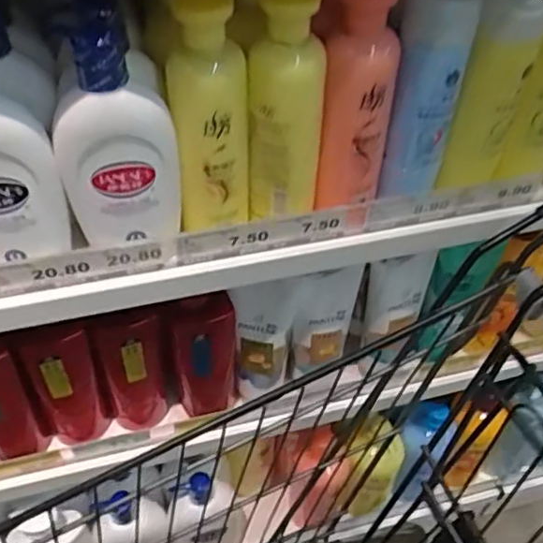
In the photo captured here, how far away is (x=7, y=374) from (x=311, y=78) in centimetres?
42.6

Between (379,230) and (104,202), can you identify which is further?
(379,230)

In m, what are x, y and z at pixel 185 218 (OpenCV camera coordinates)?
(-0.075, -0.046, 0.533)

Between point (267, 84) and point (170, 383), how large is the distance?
1.400 ft

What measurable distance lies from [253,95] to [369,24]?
0.105 m

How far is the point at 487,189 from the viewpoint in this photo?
588 millimetres

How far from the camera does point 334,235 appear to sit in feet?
1.904

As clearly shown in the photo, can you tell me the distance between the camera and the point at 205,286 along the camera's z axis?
0.560 meters

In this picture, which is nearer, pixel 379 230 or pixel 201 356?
pixel 379 230

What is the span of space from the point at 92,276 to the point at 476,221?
14.79 inches

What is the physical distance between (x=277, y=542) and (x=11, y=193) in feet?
1.590

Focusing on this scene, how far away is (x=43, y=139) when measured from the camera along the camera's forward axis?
0.445m

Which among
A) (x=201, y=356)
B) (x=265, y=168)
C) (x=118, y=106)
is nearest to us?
(x=118, y=106)

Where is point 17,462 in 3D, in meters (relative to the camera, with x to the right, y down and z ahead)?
(-0.300, 0.225, 0.727)

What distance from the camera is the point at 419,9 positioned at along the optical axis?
44.9cm

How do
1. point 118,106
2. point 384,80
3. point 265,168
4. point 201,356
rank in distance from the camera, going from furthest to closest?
point 201,356
point 265,168
point 384,80
point 118,106

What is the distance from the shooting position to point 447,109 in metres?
0.515

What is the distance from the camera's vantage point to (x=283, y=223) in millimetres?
551

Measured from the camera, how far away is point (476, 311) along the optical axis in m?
0.516

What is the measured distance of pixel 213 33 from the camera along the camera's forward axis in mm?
425

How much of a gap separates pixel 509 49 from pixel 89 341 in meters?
0.472

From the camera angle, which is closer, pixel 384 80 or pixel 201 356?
pixel 384 80

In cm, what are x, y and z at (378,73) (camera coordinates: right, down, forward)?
(8.3, -15.4, 47.2)
